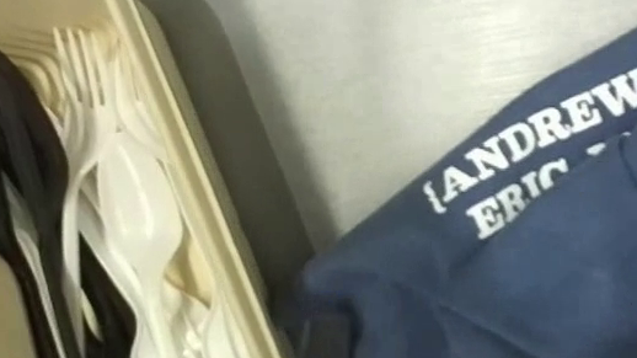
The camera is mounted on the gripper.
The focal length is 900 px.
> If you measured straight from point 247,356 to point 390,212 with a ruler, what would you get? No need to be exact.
0.07 m.
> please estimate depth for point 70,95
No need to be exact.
0.35 m.
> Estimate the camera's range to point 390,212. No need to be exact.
0.28 m.
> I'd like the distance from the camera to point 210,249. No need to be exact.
0.30 m.
